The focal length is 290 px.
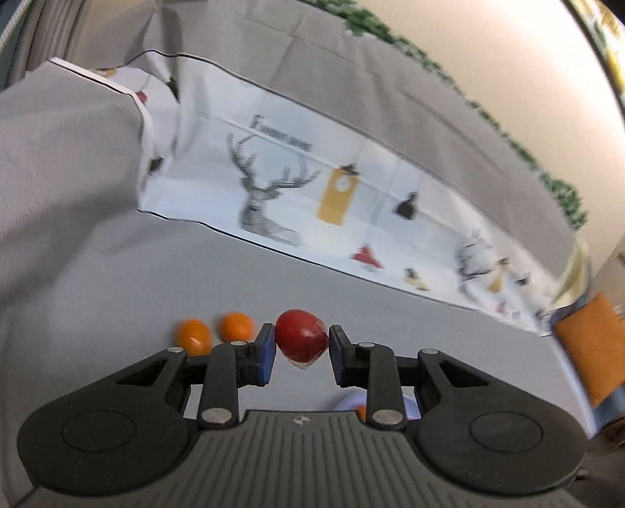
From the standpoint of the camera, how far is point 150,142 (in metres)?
0.336

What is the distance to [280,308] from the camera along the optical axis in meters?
0.397

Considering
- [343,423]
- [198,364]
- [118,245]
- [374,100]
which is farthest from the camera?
[374,100]

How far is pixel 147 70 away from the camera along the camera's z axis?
387 mm

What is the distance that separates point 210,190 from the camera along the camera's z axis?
1.631 feet

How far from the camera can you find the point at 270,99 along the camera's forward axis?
1.573ft

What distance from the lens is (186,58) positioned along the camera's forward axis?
385 mm

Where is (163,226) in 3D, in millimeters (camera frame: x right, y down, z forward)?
(-207, -52, 389)

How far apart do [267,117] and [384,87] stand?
0.251m

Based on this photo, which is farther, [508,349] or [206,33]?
[508,349]

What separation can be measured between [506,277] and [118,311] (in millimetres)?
1017

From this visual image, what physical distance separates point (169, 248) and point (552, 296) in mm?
1387

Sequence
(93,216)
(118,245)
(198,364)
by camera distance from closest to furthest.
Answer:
(198,364), (93,216), (118,245)

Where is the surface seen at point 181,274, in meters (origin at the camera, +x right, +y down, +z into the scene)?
(-0.156, 0.016, 0.347)

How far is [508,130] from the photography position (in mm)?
688

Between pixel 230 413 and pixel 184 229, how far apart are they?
1.278ft

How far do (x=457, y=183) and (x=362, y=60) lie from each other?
1.197 feet

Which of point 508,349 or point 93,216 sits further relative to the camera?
point 508,349

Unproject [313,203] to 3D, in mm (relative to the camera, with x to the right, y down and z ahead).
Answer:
(19, -116, 579)

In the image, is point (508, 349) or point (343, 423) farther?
point (508, 349)

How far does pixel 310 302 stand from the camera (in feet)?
1.425

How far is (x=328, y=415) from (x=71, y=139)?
285mm

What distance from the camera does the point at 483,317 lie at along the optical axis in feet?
2.309
